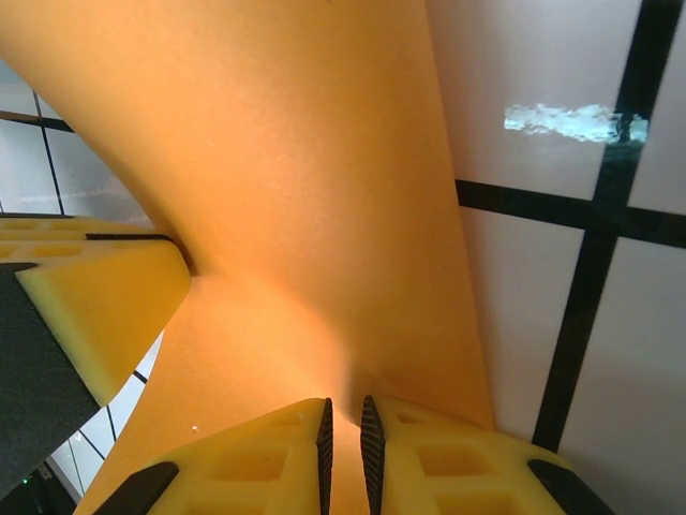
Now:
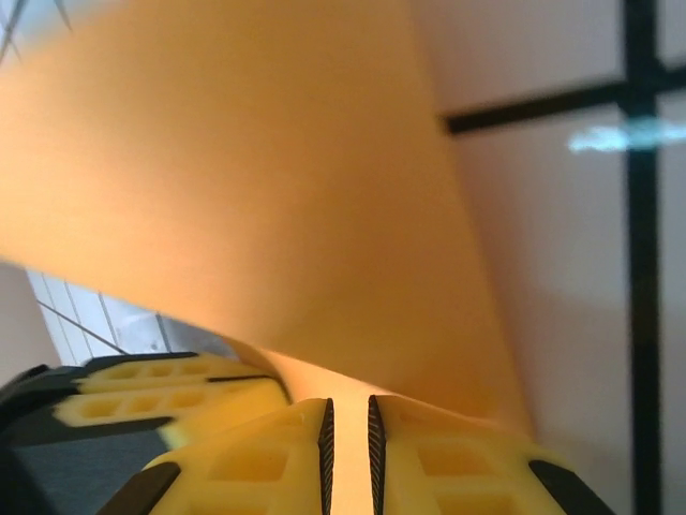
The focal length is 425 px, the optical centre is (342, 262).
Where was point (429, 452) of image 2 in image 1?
on the gripper
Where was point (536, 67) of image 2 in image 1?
[516, 159]
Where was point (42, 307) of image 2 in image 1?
out of view
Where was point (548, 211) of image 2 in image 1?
[494, 293]
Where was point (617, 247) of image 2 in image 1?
[547, 343]
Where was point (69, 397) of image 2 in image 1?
out of view
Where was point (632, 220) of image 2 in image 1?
[566, 325]
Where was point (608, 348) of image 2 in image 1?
[517, 421]
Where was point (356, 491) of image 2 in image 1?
hidden
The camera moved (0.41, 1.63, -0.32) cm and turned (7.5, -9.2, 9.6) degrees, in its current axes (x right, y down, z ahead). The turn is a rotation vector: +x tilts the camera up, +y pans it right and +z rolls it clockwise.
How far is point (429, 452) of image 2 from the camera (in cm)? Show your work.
In image 1: it moves with the camera, so can't triangulate
Estimated depth: about 6.9 cm
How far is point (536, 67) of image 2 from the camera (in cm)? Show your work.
In image 1: (516, 159)
Lens distortion: small
Corrected for the turn = (516, 159) rotated by (-7.5, 9.2, -9.6) degrees = (579, 176)
Shift in y = 176 - 67 = 109 px
Pixels from centre = 176 - 262 = -86 px
Depth = (focal length * move down - pixels from centre * move ahead) / shift = (425 * 1.63 - (-86) * (-0.32)) / 109 = (692.75 - 27.52) / 109 = 665.23 / 109 = 6.1 cm
